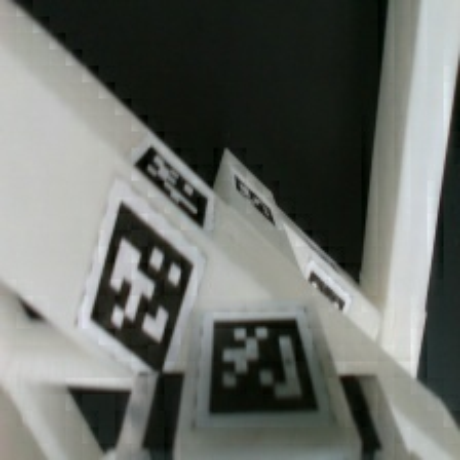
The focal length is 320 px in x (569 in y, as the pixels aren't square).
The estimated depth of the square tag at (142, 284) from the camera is 8.2 centimetres.
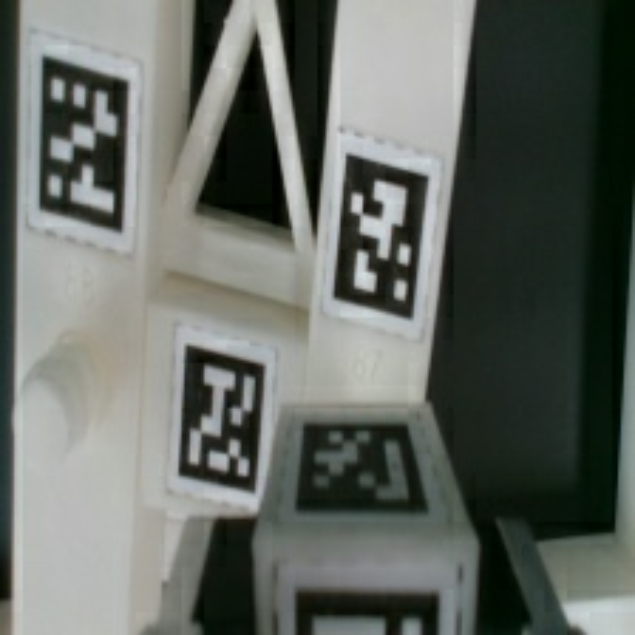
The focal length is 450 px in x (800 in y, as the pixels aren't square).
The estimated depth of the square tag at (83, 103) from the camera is 9.8 centimetres.
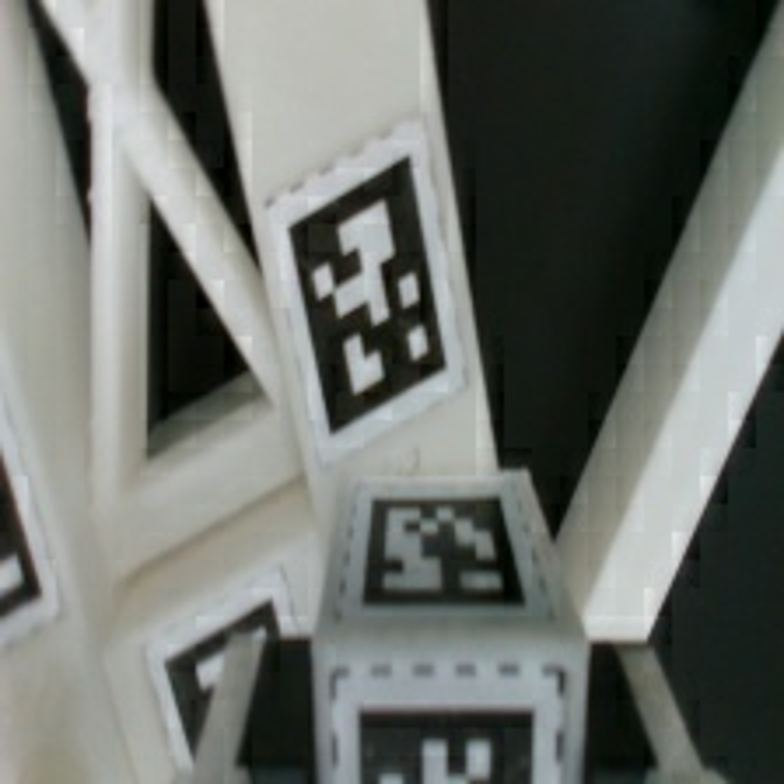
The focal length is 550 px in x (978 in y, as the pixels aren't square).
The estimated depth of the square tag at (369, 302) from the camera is 13.5 centimetres.
